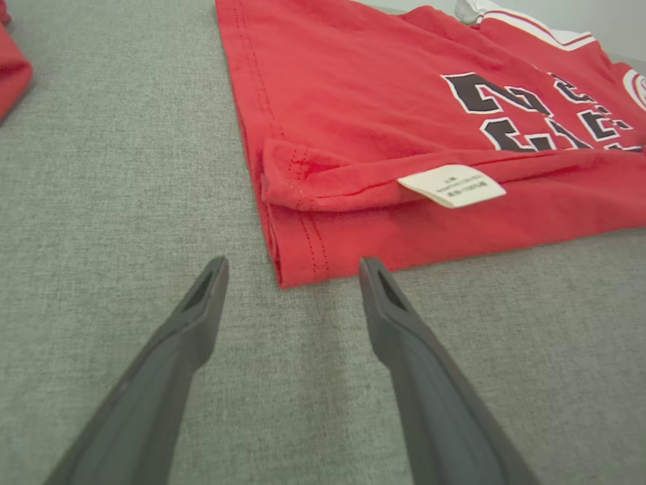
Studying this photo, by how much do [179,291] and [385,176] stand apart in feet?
0.297

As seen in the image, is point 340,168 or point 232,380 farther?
point 340,168

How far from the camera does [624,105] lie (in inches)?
11.04

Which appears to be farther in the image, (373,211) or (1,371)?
(373,211)

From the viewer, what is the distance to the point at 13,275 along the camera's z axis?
100mm

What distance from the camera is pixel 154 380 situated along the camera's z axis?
0.206 ft

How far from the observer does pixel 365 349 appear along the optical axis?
0.121 m

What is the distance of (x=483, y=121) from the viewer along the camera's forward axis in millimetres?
206

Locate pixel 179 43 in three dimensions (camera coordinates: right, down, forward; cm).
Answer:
(-8.7, -12.1, 18.6)

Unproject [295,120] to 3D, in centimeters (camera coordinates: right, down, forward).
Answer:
(-1.5, -6.2, 16.4)

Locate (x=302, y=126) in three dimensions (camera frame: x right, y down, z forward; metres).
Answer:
(-0.011, -0.058, 0.163)

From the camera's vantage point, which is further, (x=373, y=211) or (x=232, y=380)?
(x=373, y=211)

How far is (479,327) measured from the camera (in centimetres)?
13.9

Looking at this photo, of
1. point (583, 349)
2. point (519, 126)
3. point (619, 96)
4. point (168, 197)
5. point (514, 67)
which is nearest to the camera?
point (168, 197)

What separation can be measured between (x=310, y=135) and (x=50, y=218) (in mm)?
117

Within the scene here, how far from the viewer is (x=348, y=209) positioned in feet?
0.423

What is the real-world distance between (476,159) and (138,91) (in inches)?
6.62

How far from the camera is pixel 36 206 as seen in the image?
0.112 metres

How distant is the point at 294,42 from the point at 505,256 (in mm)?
176

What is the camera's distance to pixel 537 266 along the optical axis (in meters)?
0.162

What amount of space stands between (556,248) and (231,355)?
0.530 feet

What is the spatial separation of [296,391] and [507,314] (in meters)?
0.094

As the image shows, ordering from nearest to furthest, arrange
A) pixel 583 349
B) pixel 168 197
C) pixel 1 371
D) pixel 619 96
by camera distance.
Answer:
pixel 1 371 → pixel 168 197 → pixel 583 349 → pixel 619 96
